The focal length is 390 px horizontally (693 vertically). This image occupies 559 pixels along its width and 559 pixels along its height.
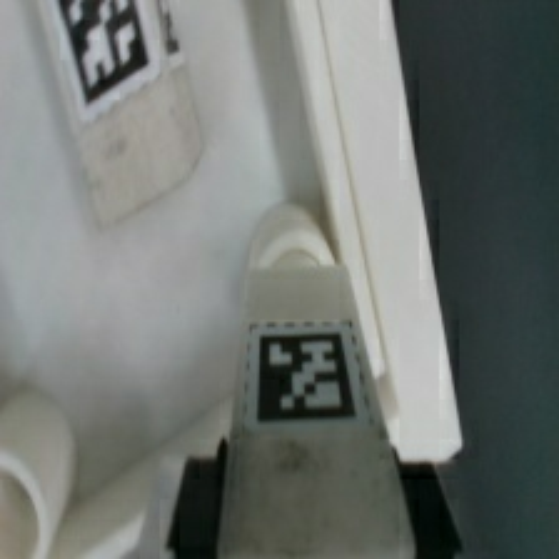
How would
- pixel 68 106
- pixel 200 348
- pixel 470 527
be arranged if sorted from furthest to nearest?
1. pixel 470 527
2. pixel 200 348
3. pixel 68 106

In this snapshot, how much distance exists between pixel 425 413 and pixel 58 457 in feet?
0.468

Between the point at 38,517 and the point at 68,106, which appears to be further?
the point at 38,517

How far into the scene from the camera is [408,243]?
137mm

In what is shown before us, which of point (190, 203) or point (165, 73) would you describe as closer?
point (165, 73)

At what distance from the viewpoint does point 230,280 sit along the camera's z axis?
0.532 feet

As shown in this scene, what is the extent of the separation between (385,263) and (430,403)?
37 mm

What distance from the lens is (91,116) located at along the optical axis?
119 mm

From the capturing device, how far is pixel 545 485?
194 millimetres

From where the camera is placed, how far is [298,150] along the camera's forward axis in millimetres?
155

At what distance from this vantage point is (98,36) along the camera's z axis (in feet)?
0.380

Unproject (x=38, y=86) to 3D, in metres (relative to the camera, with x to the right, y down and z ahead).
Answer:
(-0.089, -0.039, 0.143)

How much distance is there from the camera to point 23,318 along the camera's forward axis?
0.157 m

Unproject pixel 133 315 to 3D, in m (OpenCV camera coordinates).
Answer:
(-0.061, 0.009, 0.161)

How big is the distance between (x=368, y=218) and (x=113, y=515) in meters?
0.117

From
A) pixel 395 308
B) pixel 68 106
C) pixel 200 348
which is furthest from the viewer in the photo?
pixel 200 348

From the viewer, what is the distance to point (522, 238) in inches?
6.75

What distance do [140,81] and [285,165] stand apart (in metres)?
0.058

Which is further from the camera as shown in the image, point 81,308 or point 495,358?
point 495,358

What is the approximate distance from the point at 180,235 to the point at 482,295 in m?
0.131

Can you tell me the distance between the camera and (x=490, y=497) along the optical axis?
19.3 cm

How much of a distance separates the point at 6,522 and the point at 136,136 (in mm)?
107

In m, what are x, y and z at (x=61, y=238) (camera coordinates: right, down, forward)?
(-0.086, -0.008, 0.153)
